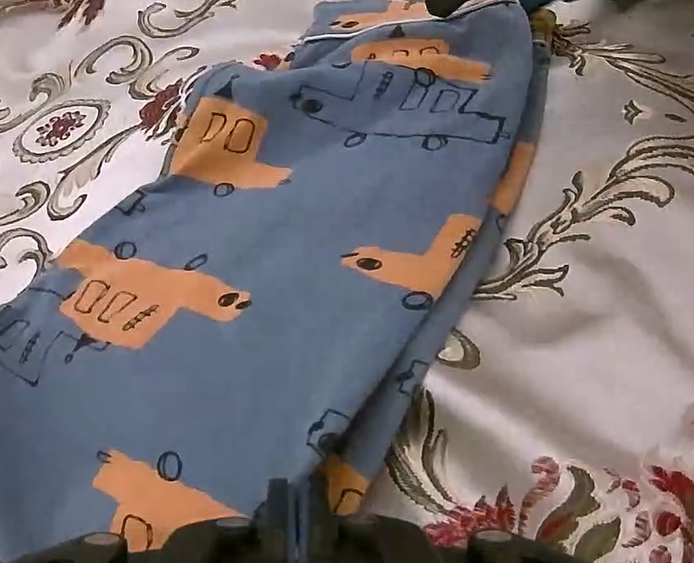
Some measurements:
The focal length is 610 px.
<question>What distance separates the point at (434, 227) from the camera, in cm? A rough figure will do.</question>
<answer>Estimated at 22 cm.</answer>
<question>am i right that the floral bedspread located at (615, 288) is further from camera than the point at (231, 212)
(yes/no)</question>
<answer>No.</answer>
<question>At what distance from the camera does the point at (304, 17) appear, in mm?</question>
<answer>The camera is 351 mm from the point at (304, 17).</answer>
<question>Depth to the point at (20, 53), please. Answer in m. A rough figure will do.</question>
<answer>Roughly 0.43 m from the viewpoint.</answer>
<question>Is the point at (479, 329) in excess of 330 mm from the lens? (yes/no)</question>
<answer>No.</answer>
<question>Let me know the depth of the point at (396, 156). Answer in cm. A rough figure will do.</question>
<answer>About 24 cm.</answer>
